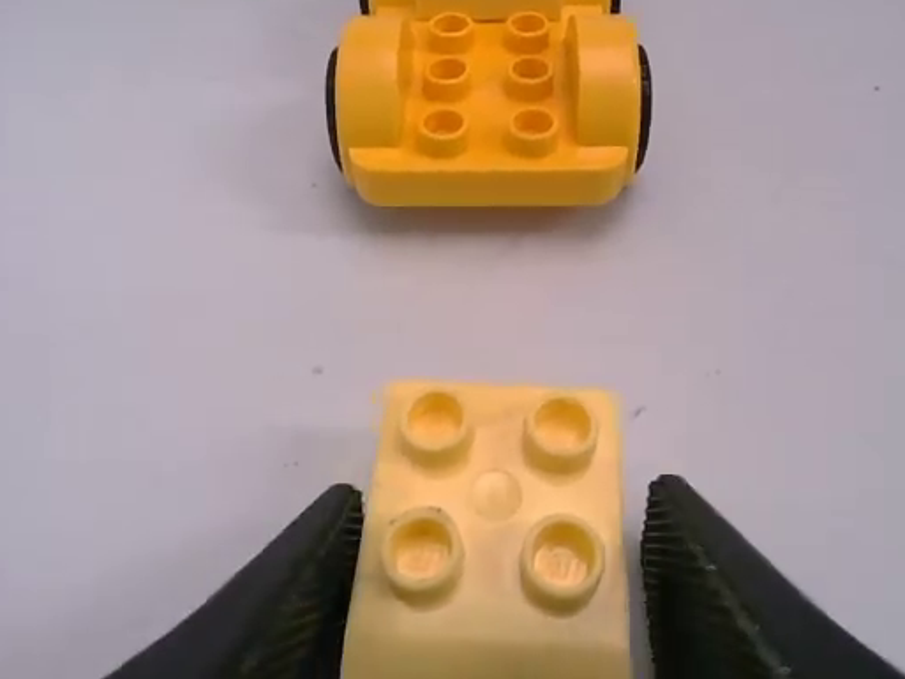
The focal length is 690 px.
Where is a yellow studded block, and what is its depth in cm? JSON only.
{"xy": [491, 575], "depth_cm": 7.8}
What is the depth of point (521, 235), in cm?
14.0
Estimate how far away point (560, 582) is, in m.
0.078
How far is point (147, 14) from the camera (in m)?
0.190
